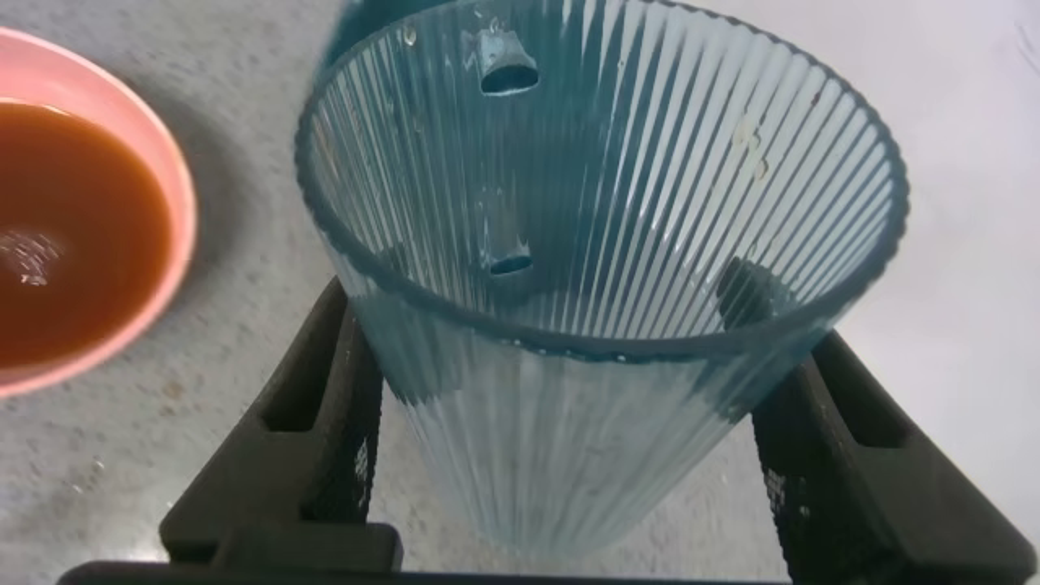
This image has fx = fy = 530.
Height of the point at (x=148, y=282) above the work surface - 0.039 meters
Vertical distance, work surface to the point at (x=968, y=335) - 0.128 meters
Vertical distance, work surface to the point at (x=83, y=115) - 0.045 meters
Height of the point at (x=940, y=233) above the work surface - 0.152 meters
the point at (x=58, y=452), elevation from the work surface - 0.000 meters
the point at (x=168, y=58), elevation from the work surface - 0.000 meters
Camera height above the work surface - 0.333 meters
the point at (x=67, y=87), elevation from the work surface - 0.059 meters
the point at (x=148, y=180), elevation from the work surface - 0.039 meters
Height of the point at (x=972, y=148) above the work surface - 0.190 meters
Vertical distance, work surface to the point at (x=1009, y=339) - 0.149 meters
